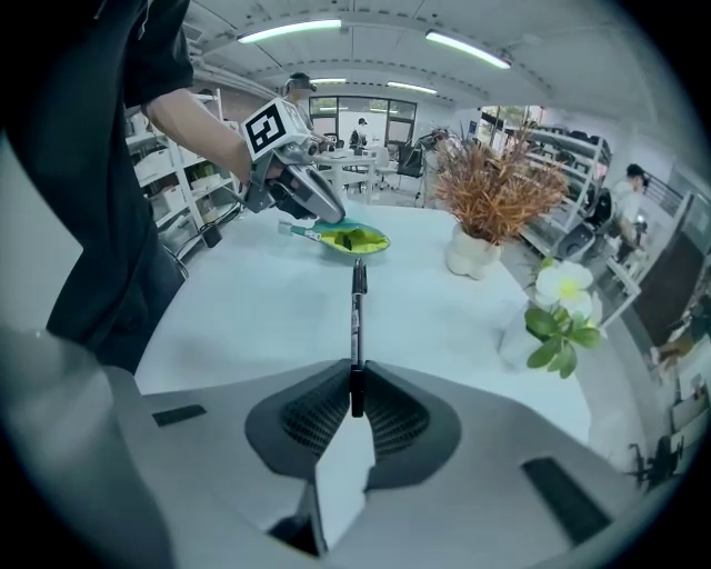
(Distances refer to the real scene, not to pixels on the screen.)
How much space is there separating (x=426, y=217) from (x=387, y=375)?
520mm

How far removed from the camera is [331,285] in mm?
274

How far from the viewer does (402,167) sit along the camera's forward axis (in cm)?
281.3

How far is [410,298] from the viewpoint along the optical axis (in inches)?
10.15

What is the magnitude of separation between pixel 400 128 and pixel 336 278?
5.286 meters

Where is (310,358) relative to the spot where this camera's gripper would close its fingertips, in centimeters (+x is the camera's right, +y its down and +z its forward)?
(-5.0, 3.7, 8.0)

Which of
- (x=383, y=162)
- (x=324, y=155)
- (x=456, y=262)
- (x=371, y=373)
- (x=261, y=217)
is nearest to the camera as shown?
(x=371, y=373)

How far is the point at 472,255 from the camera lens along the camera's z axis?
26.2cm

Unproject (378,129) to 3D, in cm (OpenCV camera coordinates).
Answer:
(51.7, -404.6, 353.6)

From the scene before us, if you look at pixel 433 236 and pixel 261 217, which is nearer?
pixel 433 236

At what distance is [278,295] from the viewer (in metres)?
0.255

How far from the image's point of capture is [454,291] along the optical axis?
0.271 metres

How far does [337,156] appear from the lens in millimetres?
1498

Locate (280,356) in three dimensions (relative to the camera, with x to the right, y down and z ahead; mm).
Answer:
(-96, 90, 186)

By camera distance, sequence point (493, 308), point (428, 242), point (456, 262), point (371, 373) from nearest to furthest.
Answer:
point (371, 373) → point (493, 308) → point (456, 262) → point (428, 242)

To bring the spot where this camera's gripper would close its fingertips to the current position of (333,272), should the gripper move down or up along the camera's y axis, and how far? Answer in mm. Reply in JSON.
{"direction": "up", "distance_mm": 70}

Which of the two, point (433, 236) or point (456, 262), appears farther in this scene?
point (433, 236)

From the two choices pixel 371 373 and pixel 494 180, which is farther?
pixel 494 180

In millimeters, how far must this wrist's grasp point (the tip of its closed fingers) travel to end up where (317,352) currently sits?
101

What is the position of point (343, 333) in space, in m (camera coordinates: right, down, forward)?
(-0.019, 0.066, 0.212)

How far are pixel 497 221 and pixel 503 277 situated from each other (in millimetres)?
186

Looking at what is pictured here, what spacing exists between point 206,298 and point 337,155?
184.4 cm

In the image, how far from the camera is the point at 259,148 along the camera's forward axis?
0.165 m

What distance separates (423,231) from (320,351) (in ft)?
1.265

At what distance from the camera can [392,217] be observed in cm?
47.5

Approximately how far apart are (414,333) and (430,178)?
2.833 m

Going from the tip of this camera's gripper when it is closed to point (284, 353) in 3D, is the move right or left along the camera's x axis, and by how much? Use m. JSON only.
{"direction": "left", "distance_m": 0.083}
